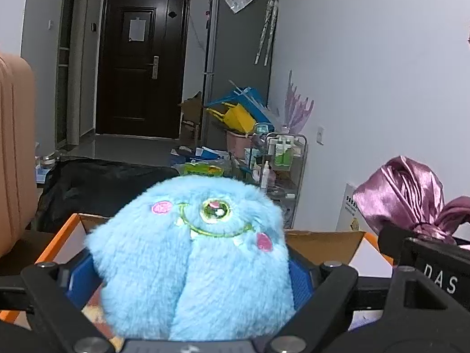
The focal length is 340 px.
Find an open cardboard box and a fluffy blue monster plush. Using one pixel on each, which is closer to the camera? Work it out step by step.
Open cardboard box: pixel (324, 241), depth ≈ 34.7 cm
Fluffy blue monster plush: pixel (198, 261), depth ≈ 11.8 cm
Compare the depths: 11.8 < 34.7
Closer: fluffy blue monster plush
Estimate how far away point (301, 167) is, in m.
1.874
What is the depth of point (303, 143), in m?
1.822
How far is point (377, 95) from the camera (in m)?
1.130
